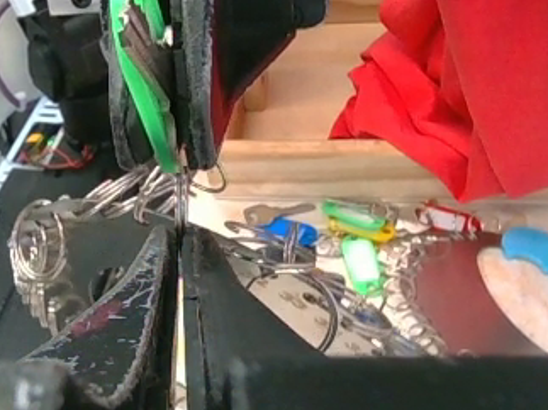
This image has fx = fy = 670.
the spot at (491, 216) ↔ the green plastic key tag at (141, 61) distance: 432 millimetres
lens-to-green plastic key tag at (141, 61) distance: 95 millimetres
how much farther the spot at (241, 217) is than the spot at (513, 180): 75 millimetres
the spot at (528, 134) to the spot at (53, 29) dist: 312 millimetres
